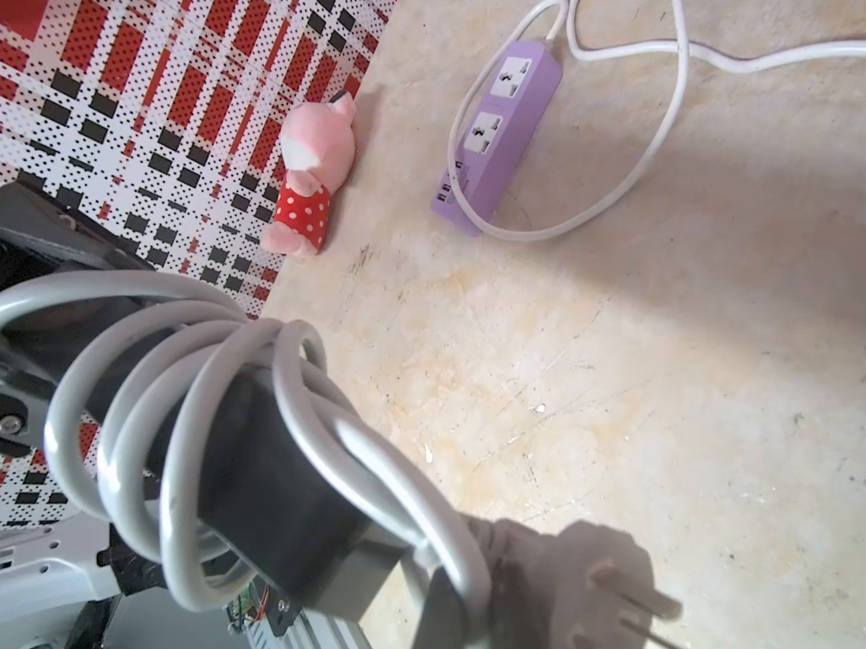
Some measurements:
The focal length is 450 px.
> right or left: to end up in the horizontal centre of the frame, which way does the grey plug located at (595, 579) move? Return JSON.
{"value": "left"}
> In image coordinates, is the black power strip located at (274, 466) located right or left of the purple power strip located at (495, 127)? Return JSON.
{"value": "left"}
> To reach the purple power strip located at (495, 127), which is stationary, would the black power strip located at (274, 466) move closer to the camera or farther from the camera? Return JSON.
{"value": "farther"}
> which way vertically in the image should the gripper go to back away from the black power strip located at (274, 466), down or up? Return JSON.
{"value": "down"}
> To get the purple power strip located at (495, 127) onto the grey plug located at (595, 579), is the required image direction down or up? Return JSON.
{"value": "down"}
